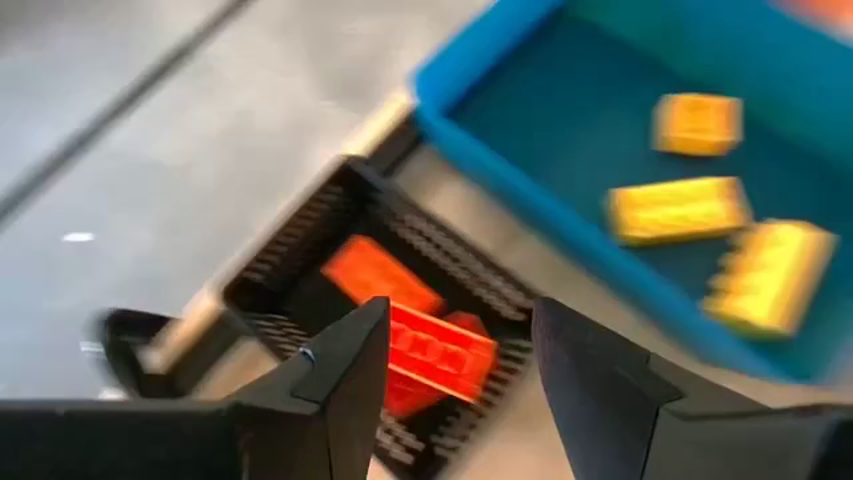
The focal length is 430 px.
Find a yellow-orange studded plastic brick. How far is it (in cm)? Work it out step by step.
Location: (765, 284)
Edge pixels: (742, 332), (792, 221)
Size in pixels = √((792 - 742)² + (332 - 221)²) = 122 px
Real size ≈ 7.1 cm
Distance from the camera = focal length × real size / size in pixels = 430 × 7.1 / 122 = 25.0 cm
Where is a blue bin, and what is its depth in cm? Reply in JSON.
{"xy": [540, 88], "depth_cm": 31.6}
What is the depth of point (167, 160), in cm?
131.1
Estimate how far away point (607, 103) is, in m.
0.307
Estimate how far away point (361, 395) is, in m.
0.078
